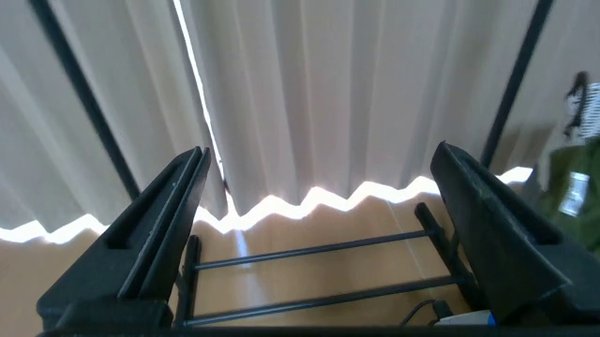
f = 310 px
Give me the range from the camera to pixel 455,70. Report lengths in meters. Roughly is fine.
~0.80 m
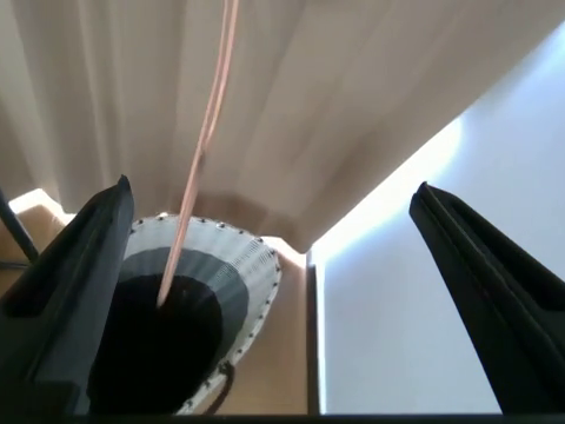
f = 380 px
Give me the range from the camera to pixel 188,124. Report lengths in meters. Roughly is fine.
~0.82 m
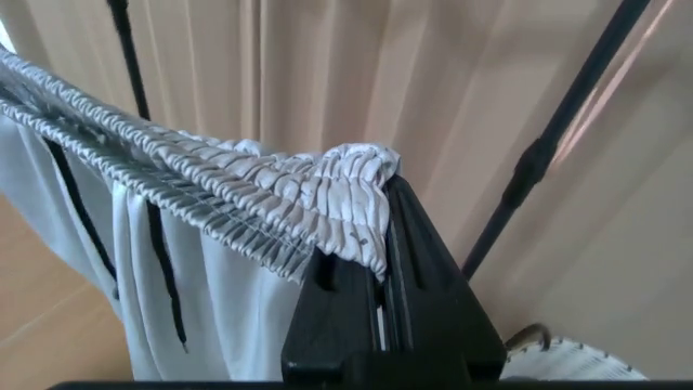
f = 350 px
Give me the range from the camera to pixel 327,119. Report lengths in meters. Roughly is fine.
~0.84 m
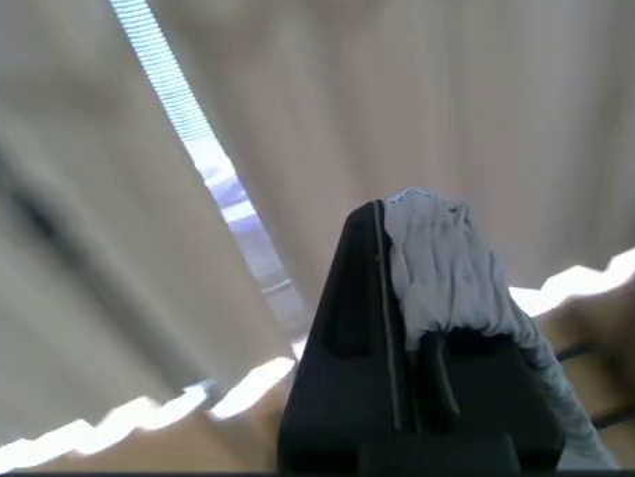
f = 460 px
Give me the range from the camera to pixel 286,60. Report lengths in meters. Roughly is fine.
~0.66 m
